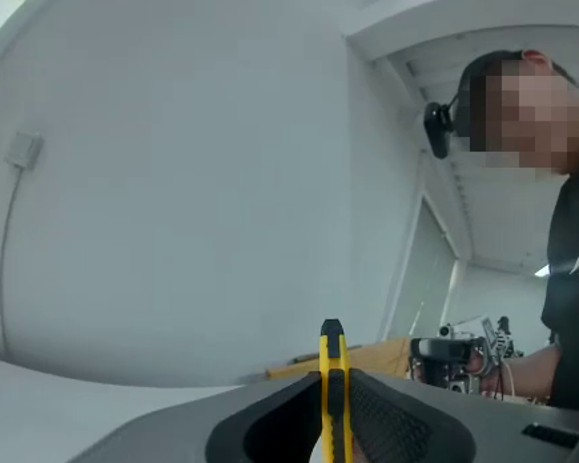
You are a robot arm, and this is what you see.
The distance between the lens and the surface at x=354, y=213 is 105.4 cm.
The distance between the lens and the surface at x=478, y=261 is 351.1 cm.
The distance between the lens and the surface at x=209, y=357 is 61.1 cm.
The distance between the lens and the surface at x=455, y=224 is 253.9 cm.
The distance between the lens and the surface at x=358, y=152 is 104.0 cm.
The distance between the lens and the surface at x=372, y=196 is 114.4 cm.
